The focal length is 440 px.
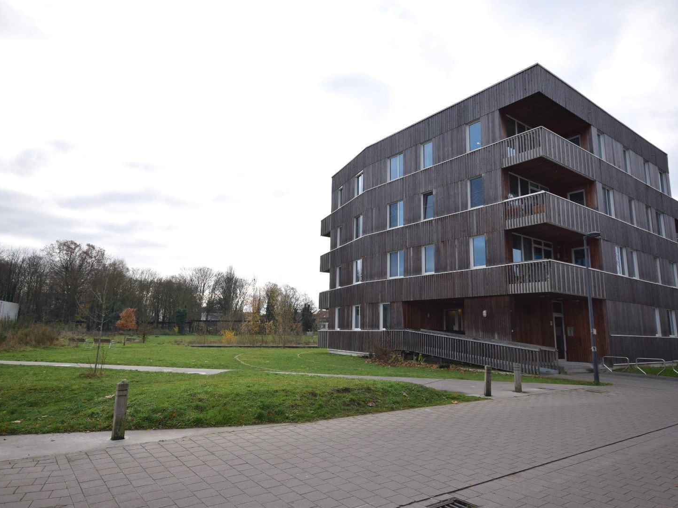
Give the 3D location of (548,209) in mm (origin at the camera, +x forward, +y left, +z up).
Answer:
(20406, -9633, 2045)

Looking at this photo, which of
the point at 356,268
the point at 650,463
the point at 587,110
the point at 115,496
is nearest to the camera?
the point at 115,496

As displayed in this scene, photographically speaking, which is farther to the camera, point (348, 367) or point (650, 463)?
point (348, 367)

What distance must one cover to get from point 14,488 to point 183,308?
66.2 metres

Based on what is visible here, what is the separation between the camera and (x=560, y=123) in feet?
83.5

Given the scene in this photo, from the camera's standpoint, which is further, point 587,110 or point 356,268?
point 356,268

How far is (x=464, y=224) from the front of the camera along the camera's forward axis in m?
23.5

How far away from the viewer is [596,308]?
76.6ft

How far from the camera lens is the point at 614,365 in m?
22.5

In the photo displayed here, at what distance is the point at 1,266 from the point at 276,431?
69170 mm

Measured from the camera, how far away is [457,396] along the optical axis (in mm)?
11723

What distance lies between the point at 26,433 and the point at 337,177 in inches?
1231

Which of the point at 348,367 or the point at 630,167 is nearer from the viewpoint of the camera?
the point at 348,367

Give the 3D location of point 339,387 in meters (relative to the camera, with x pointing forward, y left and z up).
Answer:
(10.56, -0.02, -3.18)

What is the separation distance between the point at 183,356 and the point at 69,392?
47.1 ft

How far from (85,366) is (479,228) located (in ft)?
60.6

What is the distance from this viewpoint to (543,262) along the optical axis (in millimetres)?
19920

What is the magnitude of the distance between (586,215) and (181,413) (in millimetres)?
22324

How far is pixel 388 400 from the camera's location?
10392 mm

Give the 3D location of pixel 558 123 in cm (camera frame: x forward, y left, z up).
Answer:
(2544, -1258, 752)

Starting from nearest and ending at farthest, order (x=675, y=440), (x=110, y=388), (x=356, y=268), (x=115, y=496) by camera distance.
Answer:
(x=115, y=496), (x=675, y=440), (x=110, y=388), (x=356, y=268)

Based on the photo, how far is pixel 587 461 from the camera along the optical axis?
6.24 meters

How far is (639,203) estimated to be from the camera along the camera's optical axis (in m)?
28.3
